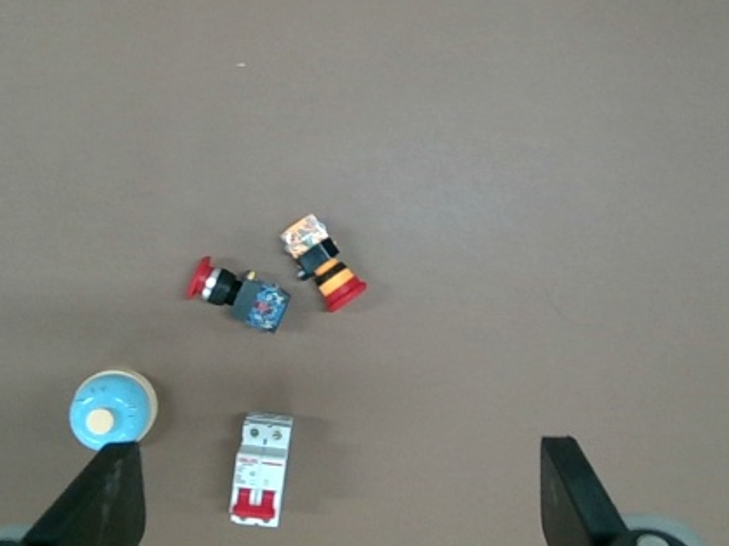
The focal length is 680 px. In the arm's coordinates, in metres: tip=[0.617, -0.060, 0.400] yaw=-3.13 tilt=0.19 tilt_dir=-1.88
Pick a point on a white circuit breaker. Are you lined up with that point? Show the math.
White circuit breaker: pixel (267, 433)
Going straight down, the gripper lands at: (339, 306)
Error right in the picture: about -0.056 m
Error up in the picture: about -0.092 m
Picture right, in the arm's axes = (cos(yaw), sin(yaw)) = (cos(-3.13), sin(-3.13)) = (-1.000, -0.012)
Picture up, in the arm's axes = (-sin(yaw), cos(yaw)) = (0.012, -1.000)
Move = error right * picture right + error up * picture up = -0.056 * (-1.000, -0.012) + (-0.092) * (0.012, -1.000) = (0.055, 0.093) m
Goal = tip + move = (0.617, -0.060) + (0.055, 0.093) = (0.672, 0.033) m
Distance to move = sqrt(0.055^2 + 0.093^2) = 0.108 m
Lined up (within 0.02 m)? 0.108 >= 0.02, so no
